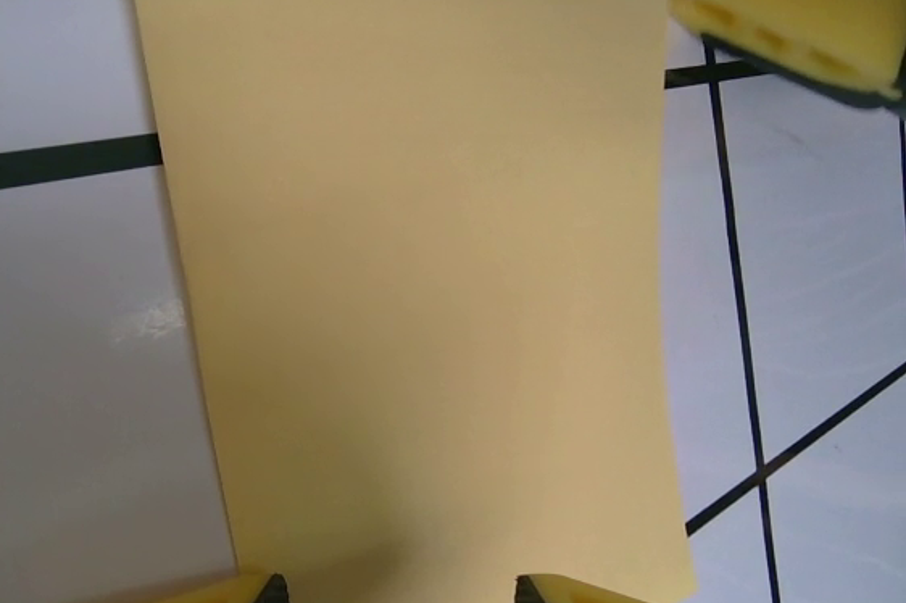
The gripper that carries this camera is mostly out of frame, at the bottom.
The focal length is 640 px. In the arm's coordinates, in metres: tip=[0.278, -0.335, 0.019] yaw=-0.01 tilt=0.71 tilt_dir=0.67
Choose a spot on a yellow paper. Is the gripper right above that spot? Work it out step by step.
Yellow paper: at (413, 163)
Where the gripper would land: (363, 580)
Gap right in the picture ≈ 0.008 m
Gap up in the picture ≈ 0.067 m
Picture right, in the arm's axes = (cos(yaw), sin(yaw)) = (cos(-0.01), sin(-0.01)) = (1.000, -0.010)
Picture up, in the arm's axes = (-sin(yaw), cos(yaw)) = (0.010, 1.000)
Move = gap right × picture right + gap up × picture up = 0.008 × (1.000, -0.010) + 0.067 × (0.010, 1.000) = (0.009, 0.067) m
Goal = tip + move = (0.278, -0.335) + (0.009, 0.067) = (0.287, -0.268) m
Length of the move = √(0.009² + 0.067²) = 0.068 m
Lined up (within 0.02 m)? 0.068 ≥ 0.02, so no
